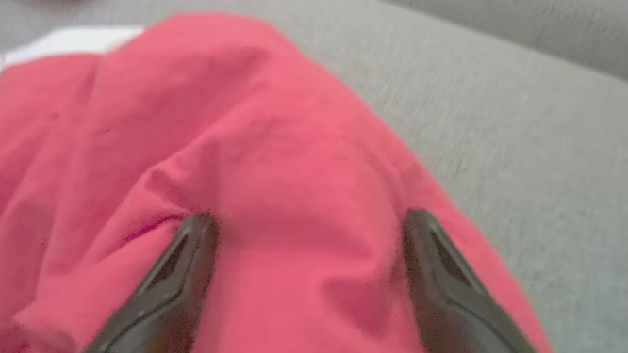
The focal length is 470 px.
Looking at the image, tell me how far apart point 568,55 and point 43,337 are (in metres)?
0.46

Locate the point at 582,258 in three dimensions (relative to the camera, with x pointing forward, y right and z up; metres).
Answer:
(0.181, 0.104, -0.032)

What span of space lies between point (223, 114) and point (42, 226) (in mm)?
59

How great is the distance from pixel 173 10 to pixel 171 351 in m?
0.24

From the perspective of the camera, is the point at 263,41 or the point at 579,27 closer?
the point at 263,41

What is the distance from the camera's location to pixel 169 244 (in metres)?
0.09

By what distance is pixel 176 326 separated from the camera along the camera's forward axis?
79 millimetres

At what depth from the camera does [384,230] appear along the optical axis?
0.299ft

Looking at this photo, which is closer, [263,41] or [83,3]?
[263,41]

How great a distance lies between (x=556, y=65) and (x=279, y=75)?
0.24 meters

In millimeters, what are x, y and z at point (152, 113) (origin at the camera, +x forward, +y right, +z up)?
(108, -38, 15)

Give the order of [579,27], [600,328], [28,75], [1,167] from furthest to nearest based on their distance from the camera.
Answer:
[579,27], [28,75], [600,328], [1,167]

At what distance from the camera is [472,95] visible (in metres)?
0.25

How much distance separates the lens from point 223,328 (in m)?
0.08

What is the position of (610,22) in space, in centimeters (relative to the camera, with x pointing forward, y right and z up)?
(41.0, 25.9, 13.5)

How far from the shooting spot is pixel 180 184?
0.10m

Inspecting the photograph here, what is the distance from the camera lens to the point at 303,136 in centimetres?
9.4

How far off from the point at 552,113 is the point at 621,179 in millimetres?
49

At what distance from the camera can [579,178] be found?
0.692ft

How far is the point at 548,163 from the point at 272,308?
0.18 meters

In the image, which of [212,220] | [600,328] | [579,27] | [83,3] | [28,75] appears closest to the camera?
[212,220]

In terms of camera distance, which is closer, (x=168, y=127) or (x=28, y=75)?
(x=168, y=127)

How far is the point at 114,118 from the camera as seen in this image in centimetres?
10.8
